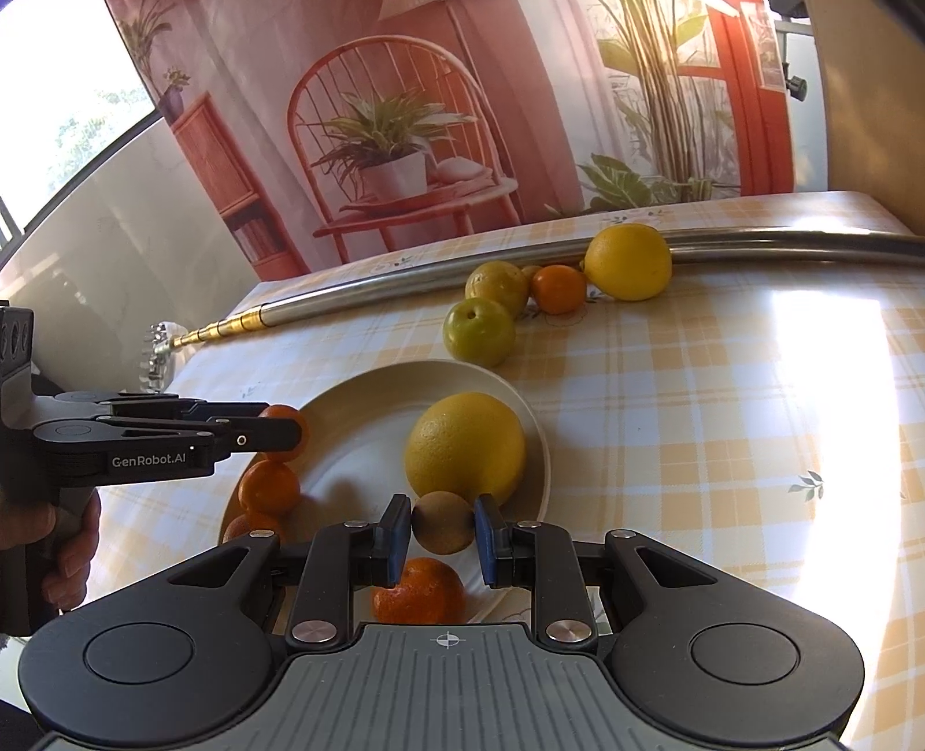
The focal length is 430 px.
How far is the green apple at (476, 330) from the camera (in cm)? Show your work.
Physical size ≈ 4.7 cm
Opposite edges: (444, 321), (514, 341)
Size in the image = sqrt((514 - 444)^2 + (341 - 321)^2) = 73 px
Depth = focal length * physical size / size in the image = 430 * 4.7 / 73 = 27.7 cm
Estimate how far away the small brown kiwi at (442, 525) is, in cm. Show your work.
Physical size ≈ 2.0 cm
Opposite edges: (442, 491), (442, 554)
Size in the image = 554 - 491 = 63 px
Depth = focal length * physical size / size in the image = 430 * 2.0 / 63 = 13.7 cm
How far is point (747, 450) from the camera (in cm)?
17.4
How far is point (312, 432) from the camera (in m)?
0.285
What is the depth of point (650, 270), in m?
0.251
